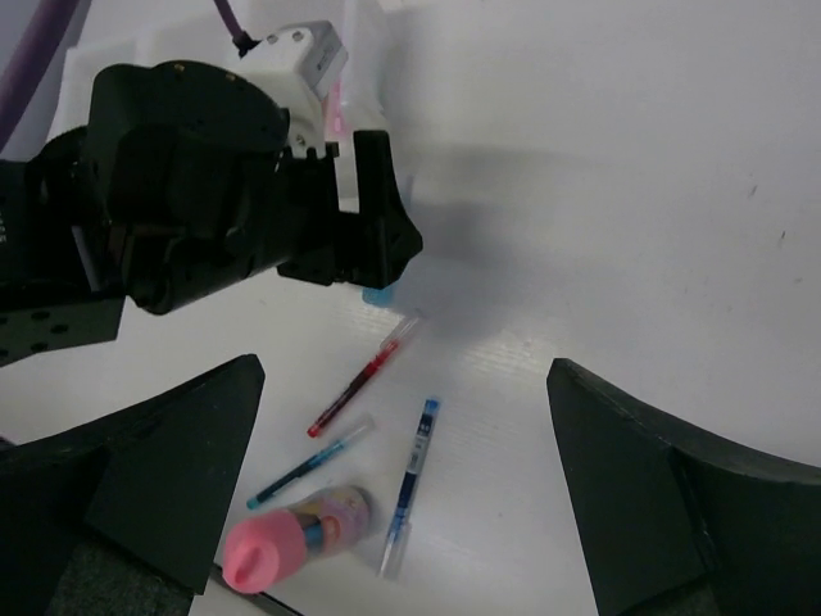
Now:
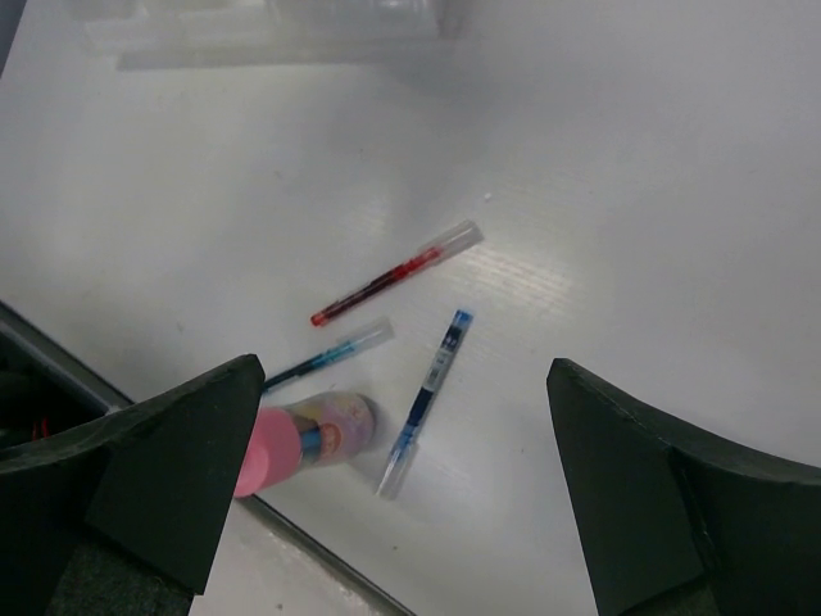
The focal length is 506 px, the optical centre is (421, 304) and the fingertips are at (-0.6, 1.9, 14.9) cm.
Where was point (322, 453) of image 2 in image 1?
[325, 545]
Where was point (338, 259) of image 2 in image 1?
[320, 369]
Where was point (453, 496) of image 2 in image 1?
[447, 567]
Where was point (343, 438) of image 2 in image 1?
[342, 528]
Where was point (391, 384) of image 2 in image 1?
[380, 473]
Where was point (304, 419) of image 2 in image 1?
[306, 515]
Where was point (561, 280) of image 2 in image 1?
[509, 360]
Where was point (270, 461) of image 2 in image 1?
[279, 557]
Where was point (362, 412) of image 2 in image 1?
[357, 502]
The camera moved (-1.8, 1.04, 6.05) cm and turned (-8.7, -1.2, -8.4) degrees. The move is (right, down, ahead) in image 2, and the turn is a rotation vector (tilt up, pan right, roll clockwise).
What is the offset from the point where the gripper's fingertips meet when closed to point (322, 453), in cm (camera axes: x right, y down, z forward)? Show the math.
Match in image 1: (325, 545)
Lens distortion: small, but the parallax is too slight for a reliable depth
Depth ≈ 29.9 cm
Right of the camera = (x - centre x) × depth / focal length = (322 - 421) × 29.9 / 506 = -5.8 cm
Down from the camera = (y - centre y) × depth / focal length = (453 - 304) × 29.9 / 506 = 8.8 cm
From the fingertips = (right, down, depth) - fingertips = (-5.8, 8.8, 29.9) - (-0.6, 1.9, 14.9) = (-5.2, 6.9, 15.0) cm
Between the fingers? no
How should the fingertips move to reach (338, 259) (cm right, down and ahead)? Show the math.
Match in image 1: (320, 369)
Lens distortion: small
Corrected for the turn = (320, 369) rotated by (8.7, 1.2, 8.4) degrees = (329, 277)
Disparity in y = 277 - 259 = 18 px
Pixels from centre = 277 - 304 = -27 px
Depth = (focal length × move down - pixels from centre × move ahead) / disparity = (506 × 1.04 - (-27) × 6.05) / 18 = (526.24 - (-163.35)) / 18 = 689.59 / 18 = 38.3 cm
Right of the camera = (x - centre x) × depth / focal length = (338 - 421) × 38.3 / 506 = -6.3 cm
Down from the camera = (y - centre y) × depth / focal length = (259 - 304) × 38.3 / 506 = -3.4 cm
From the fingertips = (right, down, depth) - fingertips = (-6.3, -3.4, 38.3) - (-0.6, 1.9, 14.9) = (-5.7, -5.3, 23.4) cm
Between the fingers? no
